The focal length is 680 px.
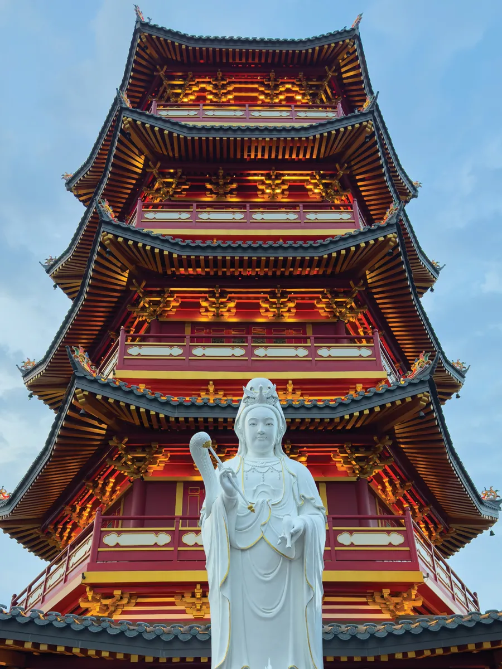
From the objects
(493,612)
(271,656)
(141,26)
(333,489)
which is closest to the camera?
(271,656)

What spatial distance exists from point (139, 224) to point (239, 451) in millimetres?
11261

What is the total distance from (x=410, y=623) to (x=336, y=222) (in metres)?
10.6

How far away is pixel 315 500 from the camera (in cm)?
686

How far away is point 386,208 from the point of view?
797 inches

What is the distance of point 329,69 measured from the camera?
2172cm

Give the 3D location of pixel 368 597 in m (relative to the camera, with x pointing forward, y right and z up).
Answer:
(12.26, 2.12, -4.74)

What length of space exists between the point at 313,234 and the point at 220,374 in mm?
4876

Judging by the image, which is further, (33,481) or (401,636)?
(33,481)

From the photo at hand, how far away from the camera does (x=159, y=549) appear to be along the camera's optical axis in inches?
471

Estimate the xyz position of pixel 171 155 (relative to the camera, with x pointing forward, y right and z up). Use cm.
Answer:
(1905, -222, 501)

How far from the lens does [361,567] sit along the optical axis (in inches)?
468

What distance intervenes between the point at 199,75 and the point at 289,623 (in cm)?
1946

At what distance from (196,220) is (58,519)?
8.24m

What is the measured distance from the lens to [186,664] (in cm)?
1019

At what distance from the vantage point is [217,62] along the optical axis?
2161 centimetres

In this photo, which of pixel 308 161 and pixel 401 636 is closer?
pixel 401 636

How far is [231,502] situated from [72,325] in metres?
12.4

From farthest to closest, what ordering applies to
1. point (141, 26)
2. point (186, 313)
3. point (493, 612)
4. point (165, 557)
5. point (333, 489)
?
point (141, 26) → point (186, 313) → point (333, 489) → point (165, 557) → point (493, 612)

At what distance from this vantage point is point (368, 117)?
18031 millimetres

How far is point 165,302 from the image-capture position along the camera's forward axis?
55.3 ft

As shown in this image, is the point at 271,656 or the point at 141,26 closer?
the point at 271,656

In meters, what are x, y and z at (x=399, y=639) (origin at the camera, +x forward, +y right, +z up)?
(9.52, 2.08, -4.27)
